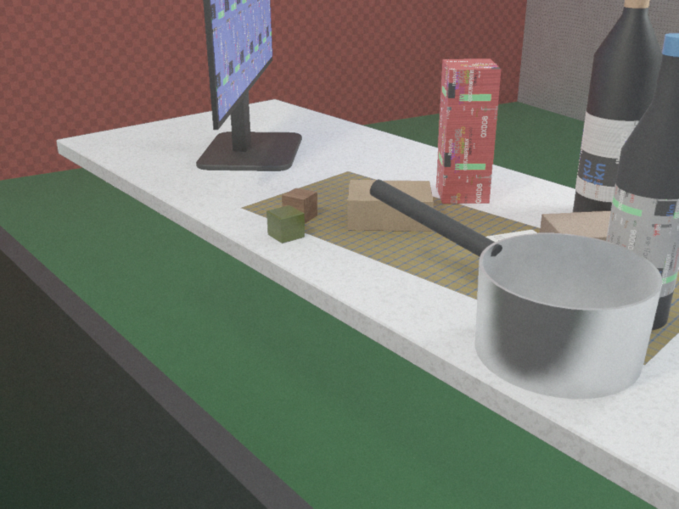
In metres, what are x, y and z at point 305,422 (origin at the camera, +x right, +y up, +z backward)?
(-0.082, -0.403, -1.772)

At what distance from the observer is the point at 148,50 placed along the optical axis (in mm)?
3494

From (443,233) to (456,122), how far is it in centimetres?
33.4

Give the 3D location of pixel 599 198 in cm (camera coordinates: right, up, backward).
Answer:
(36.4, 7.8, -103.7)

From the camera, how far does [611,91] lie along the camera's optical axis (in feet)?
3.207

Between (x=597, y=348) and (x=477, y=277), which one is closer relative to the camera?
(x=597, y=348)

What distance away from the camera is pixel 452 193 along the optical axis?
1.132 m

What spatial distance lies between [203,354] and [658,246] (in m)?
1.500

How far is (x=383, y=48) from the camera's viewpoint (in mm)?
4111

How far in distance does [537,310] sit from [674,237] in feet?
0.654

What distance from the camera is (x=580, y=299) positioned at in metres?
0.811

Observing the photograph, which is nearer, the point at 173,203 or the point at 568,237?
the point at 568,237

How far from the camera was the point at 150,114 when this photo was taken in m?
3.611

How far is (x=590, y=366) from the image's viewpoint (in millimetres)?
668

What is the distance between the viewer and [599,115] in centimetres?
100.0

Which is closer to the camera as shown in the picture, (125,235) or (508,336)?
(508,336)

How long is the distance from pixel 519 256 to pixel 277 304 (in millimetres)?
1566
